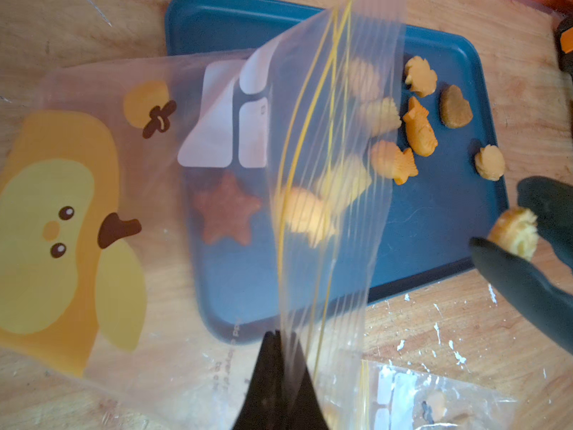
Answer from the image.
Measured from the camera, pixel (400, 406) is 0.241 m away.
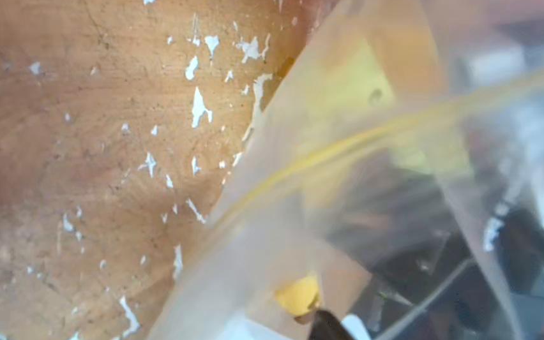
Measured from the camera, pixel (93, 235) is 0.121 m away.
